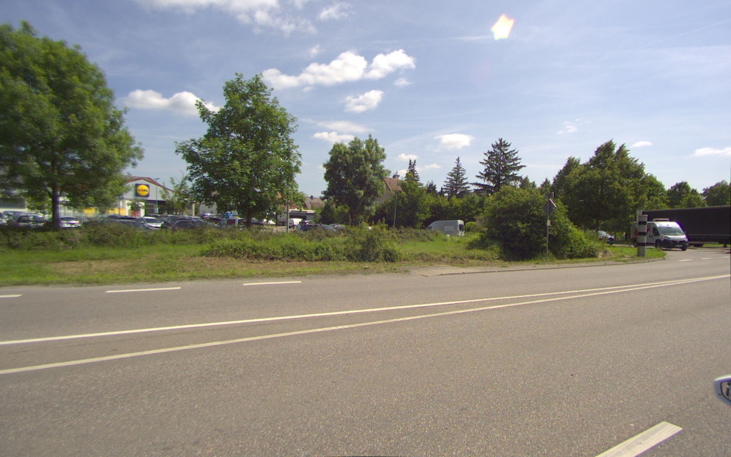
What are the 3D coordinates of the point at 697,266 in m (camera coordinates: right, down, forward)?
(14.13, 1.44, 16.11)

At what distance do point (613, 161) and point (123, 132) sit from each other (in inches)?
1527

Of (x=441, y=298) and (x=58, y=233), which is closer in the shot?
(x=441, y=298)

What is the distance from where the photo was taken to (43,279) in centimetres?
931

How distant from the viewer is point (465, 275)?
11531mm

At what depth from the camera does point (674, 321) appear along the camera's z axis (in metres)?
6.26

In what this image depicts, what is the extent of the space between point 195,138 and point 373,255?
12.4m

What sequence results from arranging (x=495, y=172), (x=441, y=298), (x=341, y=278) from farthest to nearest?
(x=495, y=172) > (x=341, y=278) > (x=441, y=298)

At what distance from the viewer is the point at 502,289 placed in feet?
30.8

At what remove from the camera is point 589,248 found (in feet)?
83.4

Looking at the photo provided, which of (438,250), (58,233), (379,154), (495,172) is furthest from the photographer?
(495,172)

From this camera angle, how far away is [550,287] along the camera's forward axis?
9704 mm

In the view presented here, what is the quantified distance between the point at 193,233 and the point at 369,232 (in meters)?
8.48

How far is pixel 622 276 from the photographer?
12.4 m

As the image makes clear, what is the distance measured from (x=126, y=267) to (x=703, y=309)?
15.2 m

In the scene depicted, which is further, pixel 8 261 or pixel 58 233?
pixel 58 233

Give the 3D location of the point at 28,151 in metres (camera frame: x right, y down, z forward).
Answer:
(-11.60, -2.63, 12.81)

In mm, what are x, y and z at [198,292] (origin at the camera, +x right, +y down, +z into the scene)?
(-3745, 1298, 8266)

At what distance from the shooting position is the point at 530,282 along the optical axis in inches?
414

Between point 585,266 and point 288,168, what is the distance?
15878 mm

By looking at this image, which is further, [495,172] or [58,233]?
[495,172]

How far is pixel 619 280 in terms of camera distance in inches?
445

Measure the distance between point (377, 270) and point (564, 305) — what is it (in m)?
6.34
